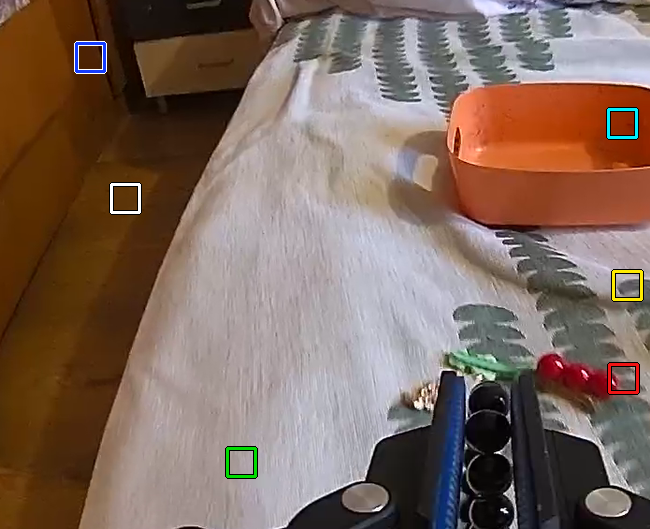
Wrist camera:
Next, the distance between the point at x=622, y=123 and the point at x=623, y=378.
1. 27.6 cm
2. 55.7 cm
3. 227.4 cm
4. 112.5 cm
1.
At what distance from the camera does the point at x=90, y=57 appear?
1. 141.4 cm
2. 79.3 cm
1.
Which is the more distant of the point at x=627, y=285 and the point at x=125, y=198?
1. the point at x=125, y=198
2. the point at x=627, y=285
1.
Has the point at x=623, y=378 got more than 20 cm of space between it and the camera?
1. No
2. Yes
2.
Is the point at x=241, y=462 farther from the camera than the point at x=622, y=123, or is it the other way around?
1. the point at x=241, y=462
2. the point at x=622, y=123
2.
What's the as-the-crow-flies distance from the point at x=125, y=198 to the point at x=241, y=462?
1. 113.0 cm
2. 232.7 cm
1.
